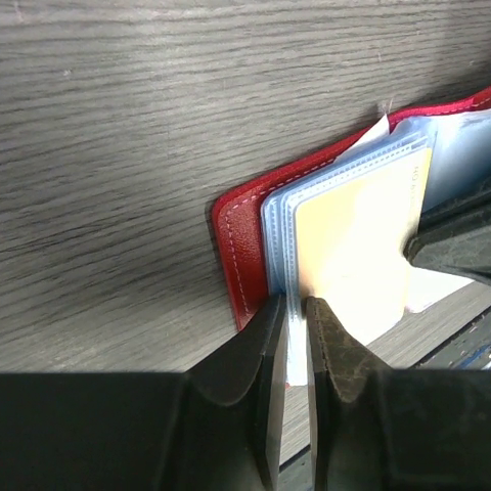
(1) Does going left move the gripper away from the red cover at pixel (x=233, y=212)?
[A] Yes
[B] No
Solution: [B] No
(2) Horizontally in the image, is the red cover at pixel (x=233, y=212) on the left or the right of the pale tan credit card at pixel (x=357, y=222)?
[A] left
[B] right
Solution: [A] left
